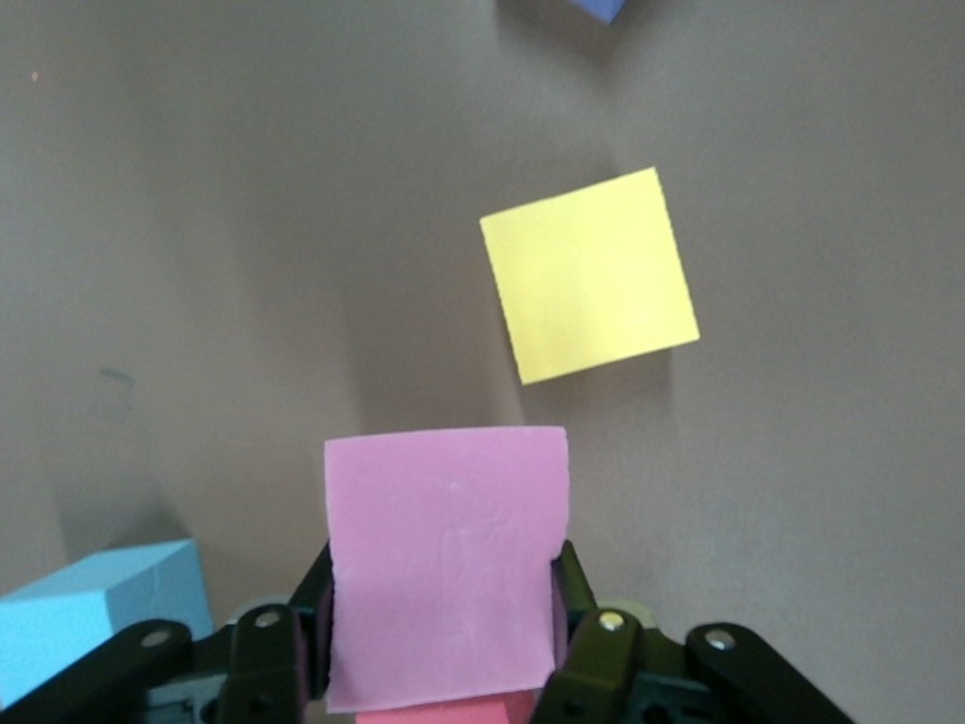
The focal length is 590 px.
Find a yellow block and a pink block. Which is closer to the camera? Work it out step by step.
Yellow block: at (584, 260), depth ≈ 19.9 cm
Pink block: at (447, 519), depth ≈ 13.8 cm
Comparison: 13.8 < 19.9
Closer to the camera: pink block
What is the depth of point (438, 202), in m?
0.266
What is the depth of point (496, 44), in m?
0.259
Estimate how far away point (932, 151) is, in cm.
23.6
